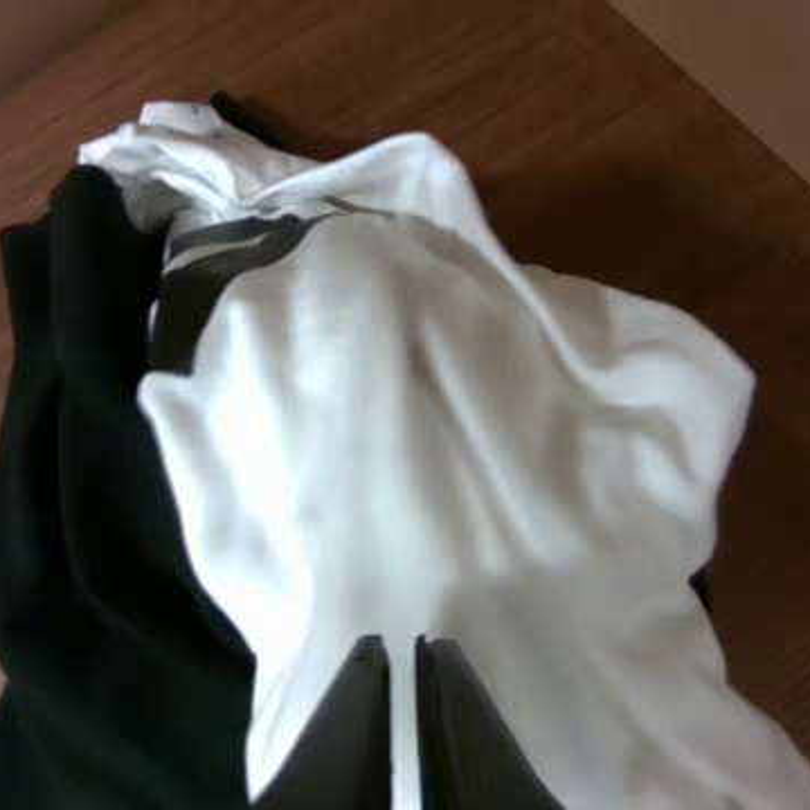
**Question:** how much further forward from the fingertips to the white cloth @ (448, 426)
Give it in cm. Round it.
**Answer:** 6 cm

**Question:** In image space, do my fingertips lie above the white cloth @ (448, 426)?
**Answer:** no

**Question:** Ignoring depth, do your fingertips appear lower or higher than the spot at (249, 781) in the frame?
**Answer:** higher

